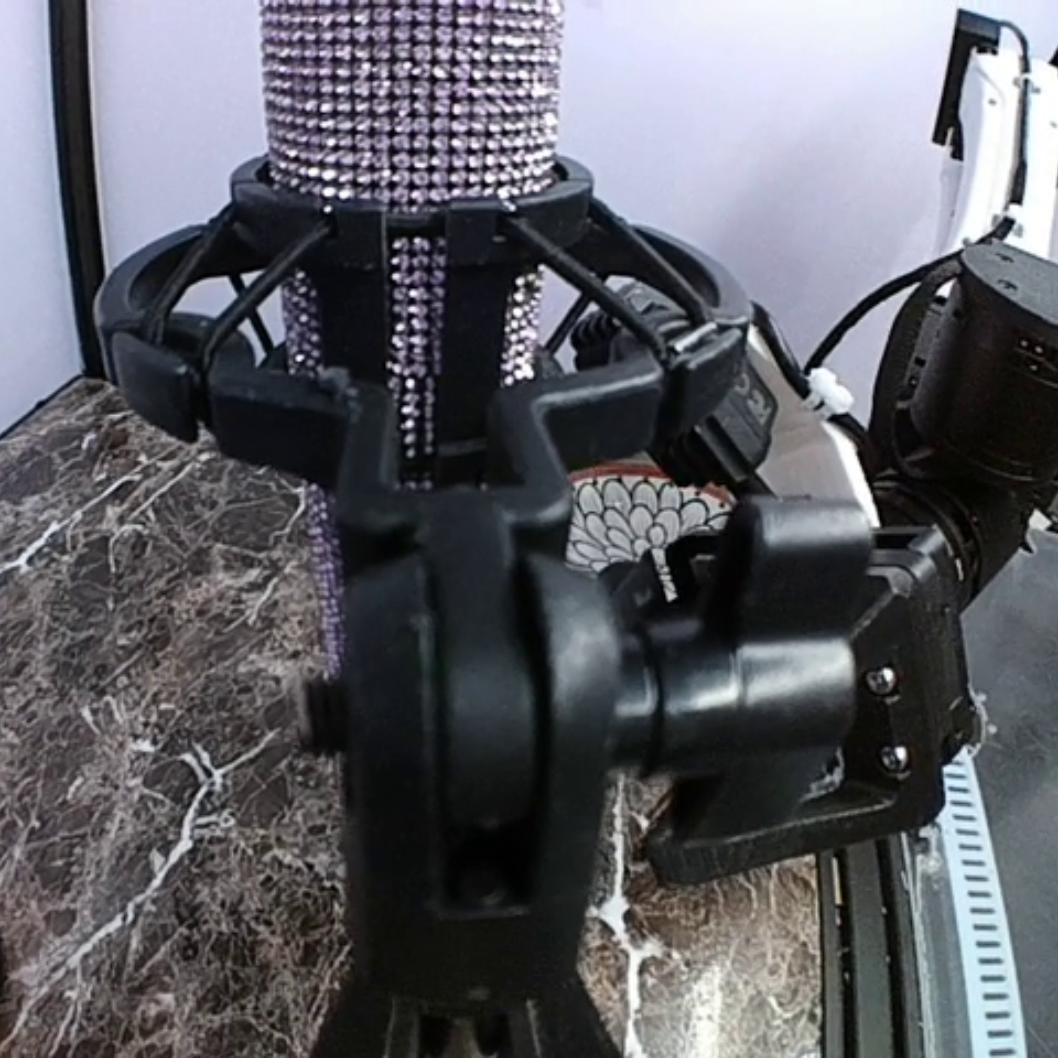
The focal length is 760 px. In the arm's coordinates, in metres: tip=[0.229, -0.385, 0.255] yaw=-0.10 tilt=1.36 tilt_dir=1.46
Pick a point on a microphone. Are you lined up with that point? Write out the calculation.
Microphone: at (406, 104)
Going straight down, the gripper lands at: (462, 933)
Gap right in the image ~ -0.012 m
Gap up in the image ~ 0.053 m
Image right, in the arm's axes = (cos(yaw), sin(yaw)) = (cos(-0.10), sin(-0.10)) = (0.995, -0.100)
Image up, in the arm's axes = (-sin(yaw), cos(yaw)) = (0.100, 0.995)
Move = gap right * image right + gap up * image up = -0.012 * (0.995, -0.100) + 0.053 * (0.100, 0.995) = (-0.007, 0.054) m
Target = tip + move = (0.229, -0.385) + (-0.007, 0.054) = (0.222, -0.331) m
Distance to move = sqrt((-0.007)**2 + 0.054**2) = 0.054 m
Lined up (within 0.02 m)? 0.054 >= 0.02, so no
